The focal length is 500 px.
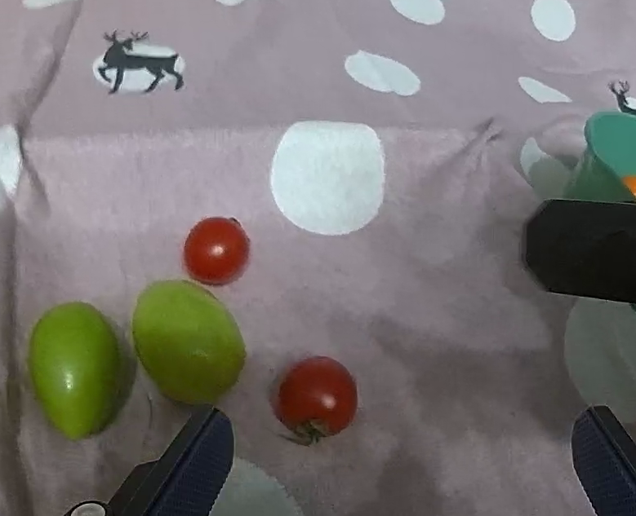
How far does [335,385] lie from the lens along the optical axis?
0.169 m

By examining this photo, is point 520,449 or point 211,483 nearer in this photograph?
point 211,483

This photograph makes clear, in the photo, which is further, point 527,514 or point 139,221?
point 139,221

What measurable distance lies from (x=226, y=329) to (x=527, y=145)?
0.946 feet

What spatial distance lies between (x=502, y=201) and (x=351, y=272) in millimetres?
104

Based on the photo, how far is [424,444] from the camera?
0.181 m

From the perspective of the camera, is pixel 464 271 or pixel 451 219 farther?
pixel 451 219

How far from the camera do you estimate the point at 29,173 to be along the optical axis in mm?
202

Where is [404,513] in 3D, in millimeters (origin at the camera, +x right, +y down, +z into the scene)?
(28, 90, 160)

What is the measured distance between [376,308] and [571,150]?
281 mm

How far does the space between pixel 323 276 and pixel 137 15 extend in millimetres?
321

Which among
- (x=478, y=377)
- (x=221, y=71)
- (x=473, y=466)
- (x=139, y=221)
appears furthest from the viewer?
(x=221, y=71)

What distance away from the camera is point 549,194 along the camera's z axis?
331mm

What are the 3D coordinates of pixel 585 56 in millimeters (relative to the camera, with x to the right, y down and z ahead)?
(351, -281, 573)

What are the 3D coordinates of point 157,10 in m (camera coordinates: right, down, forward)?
(-0.155, -0.224, 0.405)

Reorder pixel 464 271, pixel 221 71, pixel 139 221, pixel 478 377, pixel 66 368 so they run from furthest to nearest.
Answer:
pixel 221 71 > pixel 464 271 > pixel 139 221 > pixel 478 377 > pixel 66 368

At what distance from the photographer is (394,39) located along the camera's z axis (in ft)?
1.520

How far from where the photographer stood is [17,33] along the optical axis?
1.069 ft

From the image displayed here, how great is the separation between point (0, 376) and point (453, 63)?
1.522 ft

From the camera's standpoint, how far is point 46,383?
141 millimetres

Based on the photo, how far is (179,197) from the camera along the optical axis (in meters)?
0.237

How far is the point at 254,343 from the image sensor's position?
20.1 centimetres

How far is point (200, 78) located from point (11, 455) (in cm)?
27.3
